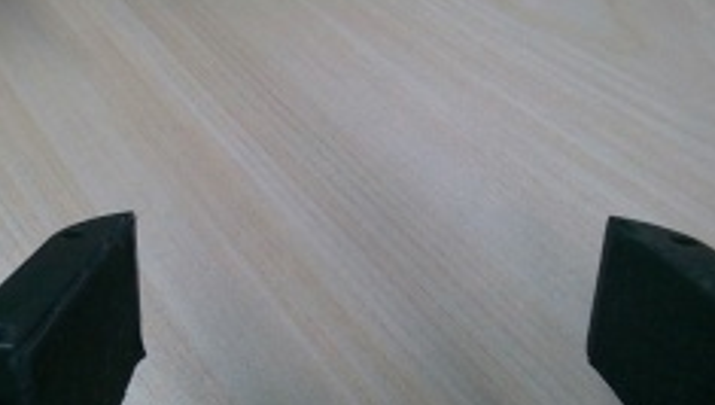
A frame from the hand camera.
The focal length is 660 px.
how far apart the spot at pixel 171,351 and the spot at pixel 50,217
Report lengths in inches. 1.9 inches
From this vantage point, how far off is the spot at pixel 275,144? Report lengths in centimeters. 15.9 centimeters
